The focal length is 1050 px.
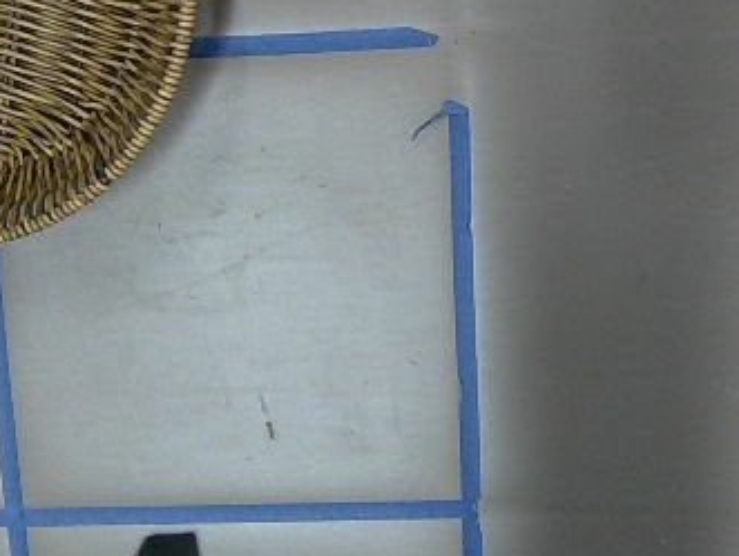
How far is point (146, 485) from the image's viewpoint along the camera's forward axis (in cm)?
54.8

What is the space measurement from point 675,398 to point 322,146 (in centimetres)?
21.2

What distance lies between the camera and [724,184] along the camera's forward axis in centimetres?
48.3

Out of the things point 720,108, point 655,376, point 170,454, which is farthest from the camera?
point 170,454

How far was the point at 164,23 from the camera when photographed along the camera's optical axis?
47.2cm

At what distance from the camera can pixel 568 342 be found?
1.669 feet

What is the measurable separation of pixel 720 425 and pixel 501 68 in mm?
206

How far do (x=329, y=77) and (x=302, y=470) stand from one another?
19.8cm

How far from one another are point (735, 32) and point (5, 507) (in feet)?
1.427

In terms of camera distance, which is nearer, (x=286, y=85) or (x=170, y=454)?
(x=286, y=85)

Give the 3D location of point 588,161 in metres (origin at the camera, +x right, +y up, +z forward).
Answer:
(0.104, 0.055, 0.488)

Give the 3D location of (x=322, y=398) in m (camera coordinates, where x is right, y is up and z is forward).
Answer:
(-0.023, -0.060, 0.528)

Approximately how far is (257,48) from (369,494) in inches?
9.03

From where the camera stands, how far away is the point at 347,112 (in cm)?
49.4

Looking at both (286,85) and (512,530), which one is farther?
(512,530)

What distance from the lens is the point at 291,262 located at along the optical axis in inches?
20.20

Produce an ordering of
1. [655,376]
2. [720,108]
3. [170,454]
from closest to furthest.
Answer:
[720,108] < [655,376] < [170,454]

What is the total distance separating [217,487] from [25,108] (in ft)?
0.693

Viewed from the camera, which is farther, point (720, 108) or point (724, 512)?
point (724, 512)

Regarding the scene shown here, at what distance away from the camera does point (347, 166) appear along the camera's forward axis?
499mm

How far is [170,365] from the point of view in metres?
0.531

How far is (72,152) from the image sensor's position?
19.56 inches

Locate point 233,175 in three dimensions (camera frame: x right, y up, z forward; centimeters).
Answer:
(-6.6, 5.0, 50.6)
